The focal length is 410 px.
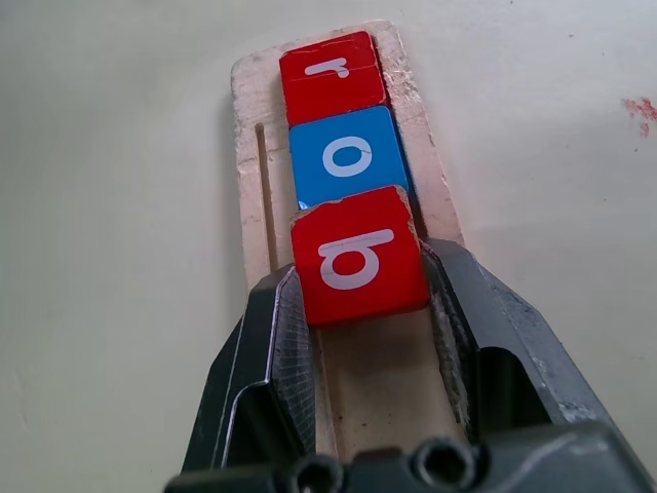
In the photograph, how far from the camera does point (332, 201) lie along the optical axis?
0.10 metres

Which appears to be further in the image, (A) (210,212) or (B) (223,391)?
(A) (210,212)

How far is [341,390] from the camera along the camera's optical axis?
101 mm

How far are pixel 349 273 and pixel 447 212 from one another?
3.7 centimetres

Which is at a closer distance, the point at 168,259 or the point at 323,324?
the point at 323,324

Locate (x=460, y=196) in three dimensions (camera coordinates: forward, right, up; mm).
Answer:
(117, 40, 15)

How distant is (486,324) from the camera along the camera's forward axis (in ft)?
0.21

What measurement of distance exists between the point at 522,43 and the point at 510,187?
0.179ft

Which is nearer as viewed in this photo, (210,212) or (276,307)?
(276,307)

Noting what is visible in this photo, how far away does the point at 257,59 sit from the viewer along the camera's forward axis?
0.463 feet

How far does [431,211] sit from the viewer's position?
11.2cm

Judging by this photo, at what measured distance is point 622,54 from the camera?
127 mm

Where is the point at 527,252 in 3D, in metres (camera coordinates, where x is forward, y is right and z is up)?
(0.109, 0.055, -0.001)

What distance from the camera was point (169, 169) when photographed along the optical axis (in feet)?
0.44

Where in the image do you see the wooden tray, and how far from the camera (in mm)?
(250, 155), 127 mm

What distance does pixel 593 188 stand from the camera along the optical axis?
0.11 metres

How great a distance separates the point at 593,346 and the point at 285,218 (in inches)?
3.39

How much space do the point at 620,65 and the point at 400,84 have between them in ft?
0.23
